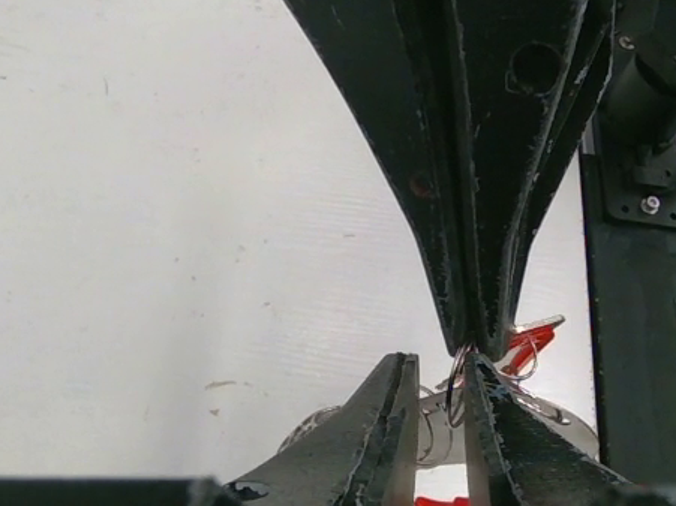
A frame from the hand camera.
* **the surface at (119,32) depth:** 514 millimetres
* **the surface at (490,171) depth value:** 119 millimetres
* **closest to lens, the surface at (207,98) or the surface at (669,463):** The surface at (669,463)
* **nearest pick (the surface at (326,345), the surface at (489,419)):** The surface at (489,419)
* **depth reading for the surface at (538,430):** 92 millimetres
